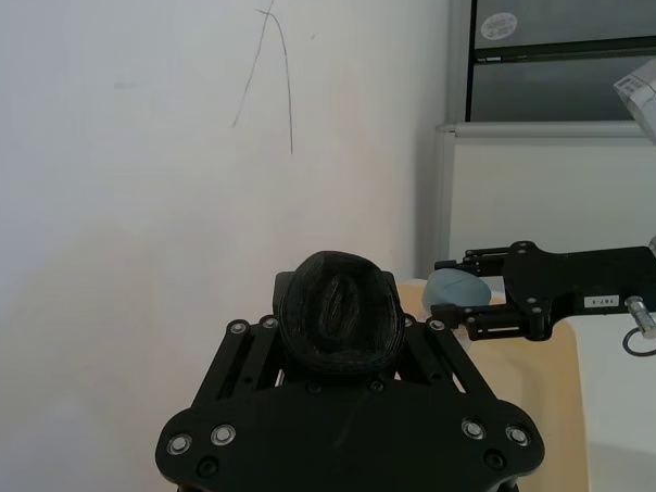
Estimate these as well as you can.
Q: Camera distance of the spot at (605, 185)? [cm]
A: 89.3 centimetres
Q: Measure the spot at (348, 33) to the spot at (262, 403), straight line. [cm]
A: 48.7 centimetres
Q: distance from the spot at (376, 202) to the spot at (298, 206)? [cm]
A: 26.7 centimetres
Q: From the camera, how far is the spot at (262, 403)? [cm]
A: 12.1 centimetres
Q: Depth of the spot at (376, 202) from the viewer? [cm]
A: 68.4 centimetres
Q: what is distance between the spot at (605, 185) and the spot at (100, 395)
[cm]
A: 99.0 centimetres
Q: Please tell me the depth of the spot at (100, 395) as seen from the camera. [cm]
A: 22.7 centimetres
